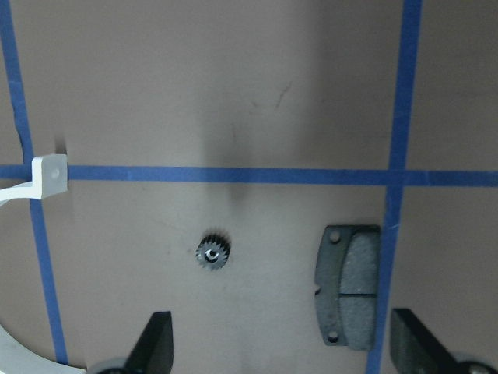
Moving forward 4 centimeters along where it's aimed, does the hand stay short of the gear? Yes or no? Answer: Yes
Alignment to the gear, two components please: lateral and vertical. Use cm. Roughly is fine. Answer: Left by 4 centimeters / up by 0 centimeters
